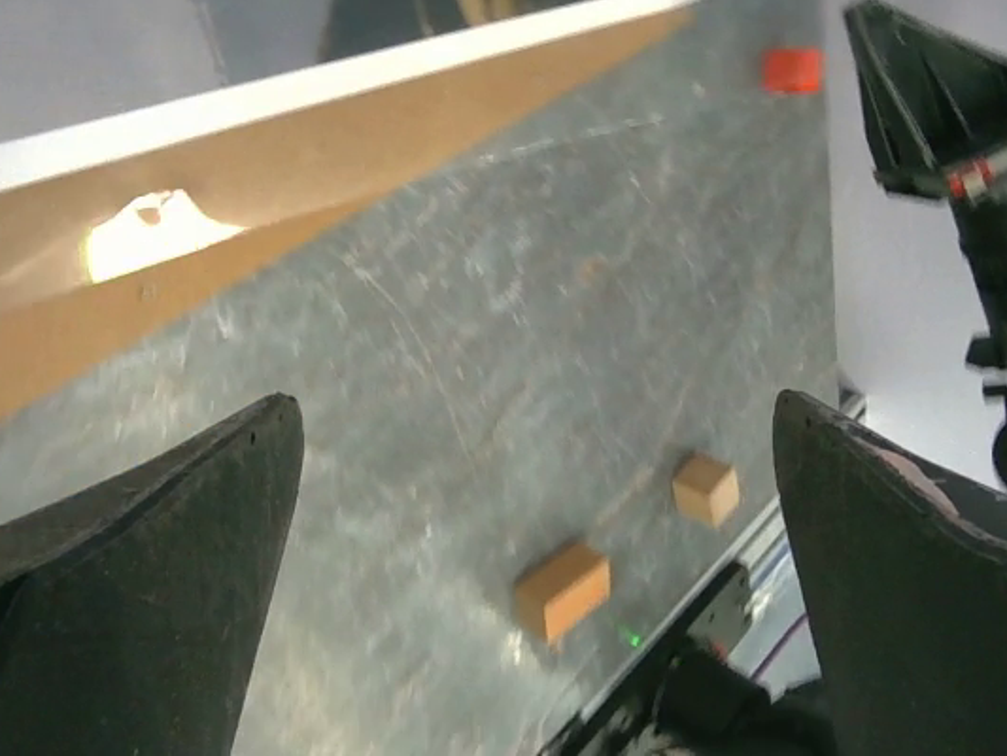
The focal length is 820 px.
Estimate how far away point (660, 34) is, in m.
0.418
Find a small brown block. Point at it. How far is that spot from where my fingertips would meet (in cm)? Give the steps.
Where the fingertips would meet: at (533, 407), depth: about 14.9 cm
Small brown block: at (562, 590), depth: about 42.7 cm
Ahead = object depth - fingertip depth = 42.7 - 14.9 = 27.8 cm
Right of the fingertips: about 1.1 cm
Down from the fingertips: about 13.1 cm
Distance = sqrt(ahead^2 + right^2 + down^2) = sqrt(27.8^2 + 1.1^2 + 13.1^2) = 30.8 cm
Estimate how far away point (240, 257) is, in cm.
28.3
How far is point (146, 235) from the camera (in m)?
0.259
